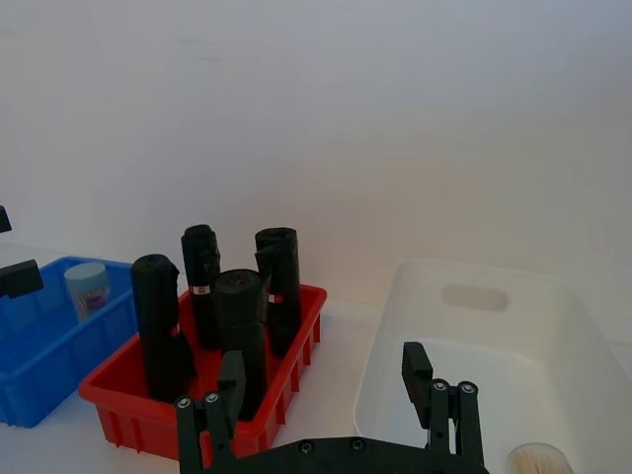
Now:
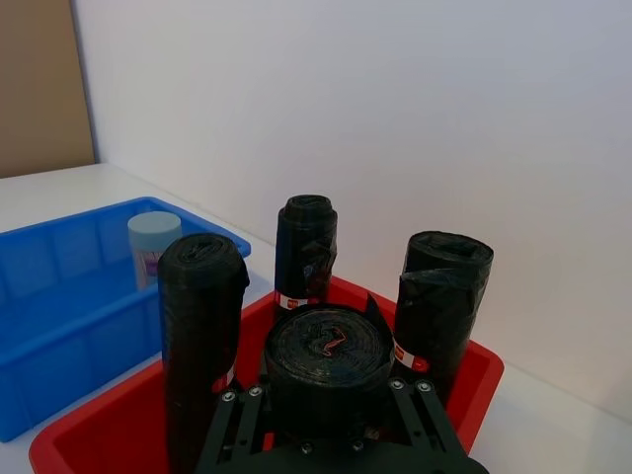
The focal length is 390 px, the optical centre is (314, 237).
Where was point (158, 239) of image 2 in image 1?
[92, 281]
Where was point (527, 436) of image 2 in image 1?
[354, 332]
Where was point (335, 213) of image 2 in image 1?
[213, 232]
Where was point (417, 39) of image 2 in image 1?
[239, 119]
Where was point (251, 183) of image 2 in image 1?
[145, 229]
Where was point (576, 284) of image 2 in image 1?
[360, 242]
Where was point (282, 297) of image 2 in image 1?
[195, 288]
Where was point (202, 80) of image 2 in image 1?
[86, 159]
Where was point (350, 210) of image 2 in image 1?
[224, 232]
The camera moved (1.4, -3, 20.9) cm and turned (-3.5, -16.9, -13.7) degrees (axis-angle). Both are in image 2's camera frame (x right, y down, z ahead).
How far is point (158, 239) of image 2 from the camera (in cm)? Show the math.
Match in image 1: (92, 281)
Lens distortion: small
Without the rotation = (92, 281) rotated by (3.5, 16.9, 13.7) degrees = (224, 219)
Parallax in x = 224 - 158 = 66 px
Pixels from centre = 224 - 314 = -90 px
Depth = (focal length * move right - pixels from centre * move ahead) / parallax = (390 * 1.4 - (-90) * 20.9) / 66 = (546 - (-1881)) / 66 = 2427 / 66 = 36.8 cm
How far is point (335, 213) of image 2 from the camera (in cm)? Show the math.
Match in image 1: (213, 232)
Lens distortion: small
Without the rotation = (213, 232) rotated by (3.5, 16.9, 13.7) degrees = (336, 199)
Parallax in y = 199 - 213 = -14 px
Pixels from centre = 199 - 237 = -38 px
Depth = (focal length * move down - pixels from centre * move ahead) / parallax = (390 * (-3) - (-38) * 20.9) / (-14) = (-1170 - (-794.2)) / (-14) = -375.8 / (-14) = 26.8 cm
